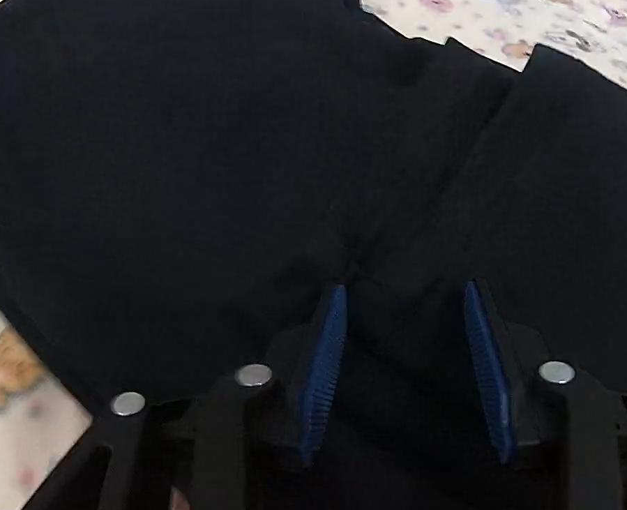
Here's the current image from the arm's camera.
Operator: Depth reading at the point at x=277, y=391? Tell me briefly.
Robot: The depth is 81 mm.
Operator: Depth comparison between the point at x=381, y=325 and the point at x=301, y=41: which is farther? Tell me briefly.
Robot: That would be the point at x=301, y=41.
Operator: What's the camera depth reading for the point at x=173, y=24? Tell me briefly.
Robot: I'd say 225 mm.
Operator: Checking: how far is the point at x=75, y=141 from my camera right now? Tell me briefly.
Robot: I'd estimate 183 mm.
